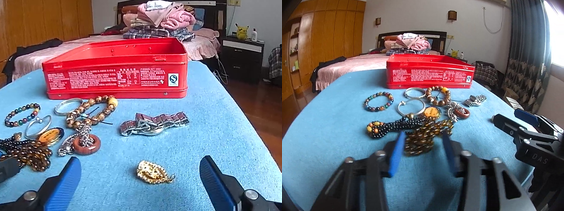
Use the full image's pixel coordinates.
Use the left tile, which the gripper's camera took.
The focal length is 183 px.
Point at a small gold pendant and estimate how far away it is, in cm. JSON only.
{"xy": [153, 172], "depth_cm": 14.0}
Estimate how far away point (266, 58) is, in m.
1.833
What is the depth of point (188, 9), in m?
1.747
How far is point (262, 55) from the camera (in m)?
1.570
